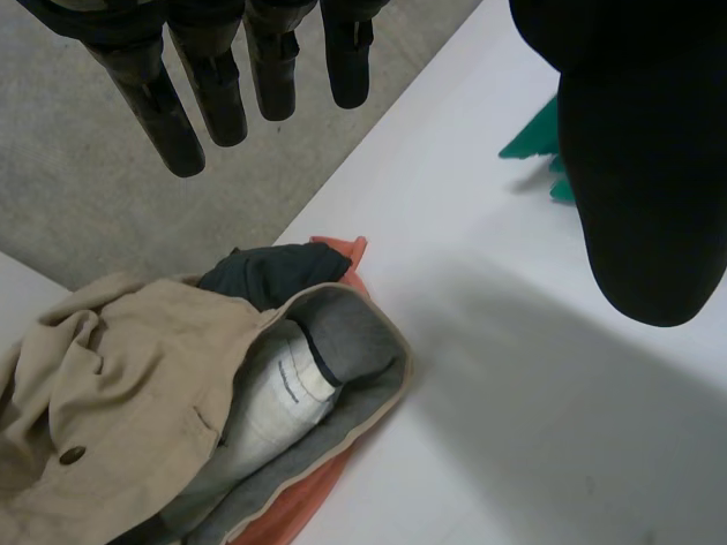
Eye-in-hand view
What's the range from the camera to the spot at pixel (187, 381) (inches)? Roughly is fine.
12 inches or so.
What's the range from the camera to the spot at pixel (447, 84) (inches)? Roughly is fine.
21 inches or so.
What's the range from the camera to the spot at pixel (45, 370) (inches)? Roughly is fine.
13 inches or so.
What's the range from the camera to the spot at pixel (238, 267) (inches)? Roughly is fine.
15 inches or so.
